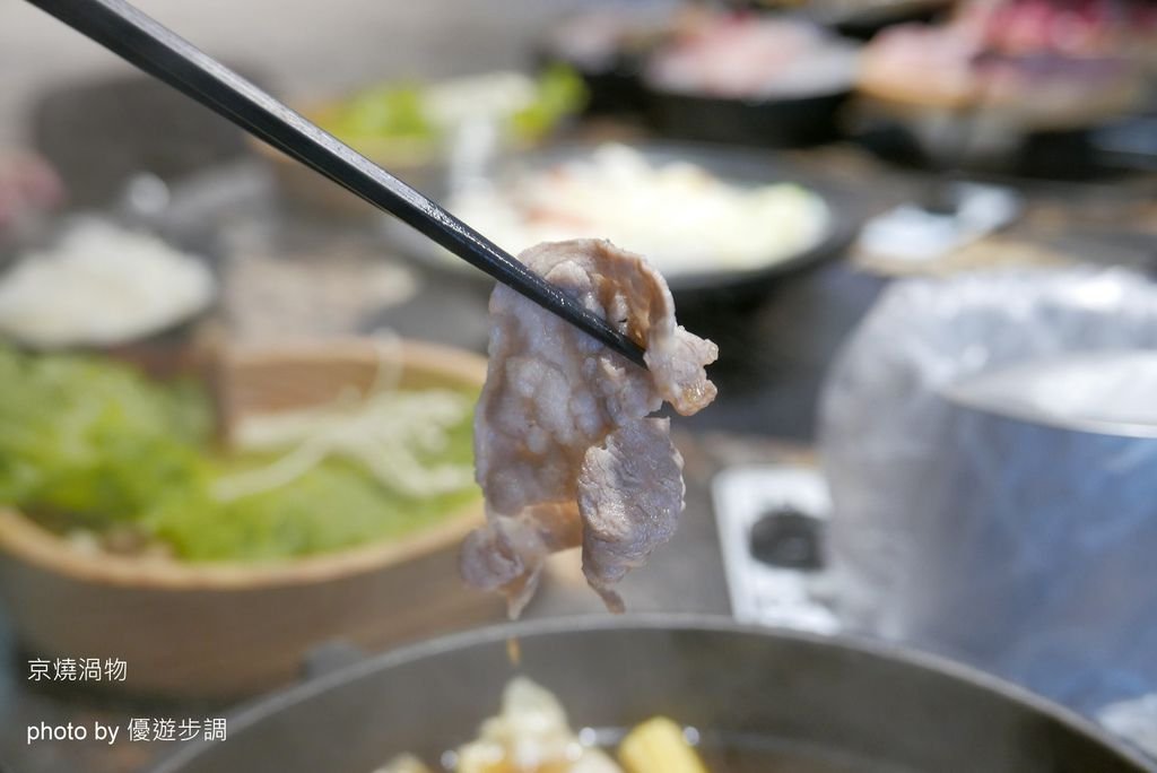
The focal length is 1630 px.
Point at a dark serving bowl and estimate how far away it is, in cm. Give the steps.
Location: (748, 118)
Endpoints: (647, 113), (840, 123)
Apparent size = √((840 − 647)² + (123 − 113)²) = 193 px
True size ≈ 13.0 cm
Distance from the camera = focal length × true size ÷ apparent size = 1630 × 13.0 ÷ 193 = 109.8 cm
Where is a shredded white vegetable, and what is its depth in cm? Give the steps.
Location: (358, 437)
Endpoints: (218, 481), (470, 413)
Apparent size = √((470 − 218)² + (481 − 413)²) = 261 px
True size ≈ 10.1 cm
Distance from the camera = focal length × true size ÷ apparent size = 1630 × 10.1 ÷ 261 = 63.1 cm
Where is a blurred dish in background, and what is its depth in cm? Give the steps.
Location: (653, 209)
Endpoints: (399, 234), (833, 224)
Apparent size = √((833 − 399)² + (234 − 224)²) = 434 px
True size ≈ 23.6 cm
Distance from the camera = focal length × true size ÷ apparent size = 1630 × 23.6 ÷ 434 = 88.6 cm
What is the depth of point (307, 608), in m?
0.551
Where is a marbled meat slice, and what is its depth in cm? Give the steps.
Location: (582, 424)
Endpoints: (516, 611), (614, 246)
Apparent size = √((614 − 516)² + (611 − 246)²) = 378 px
True size ≈ 10.1 cm
Distance from the camera = focal length × true size ÷ apparent size = 1630 × 10.1 ÷ 378 = 43.6 cm
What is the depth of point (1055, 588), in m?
0.540
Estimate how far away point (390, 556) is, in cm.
55.5
